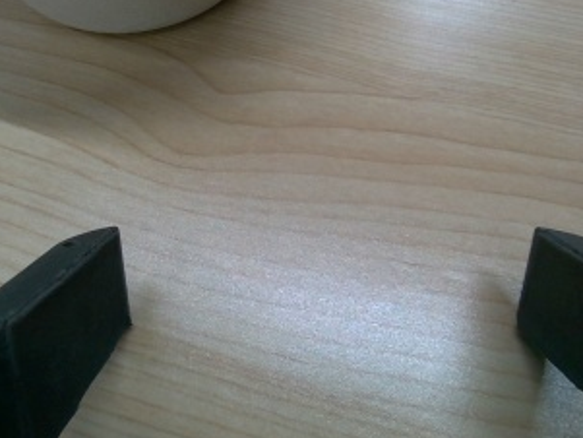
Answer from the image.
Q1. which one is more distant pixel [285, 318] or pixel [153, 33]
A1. Farther: pixel [153, 33]

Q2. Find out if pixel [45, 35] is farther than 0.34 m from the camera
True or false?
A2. False

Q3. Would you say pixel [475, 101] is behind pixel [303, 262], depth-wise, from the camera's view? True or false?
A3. True

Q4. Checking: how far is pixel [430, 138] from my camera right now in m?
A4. Depth: 0.122 m.

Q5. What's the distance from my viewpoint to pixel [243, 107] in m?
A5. Close to 0.127 m.

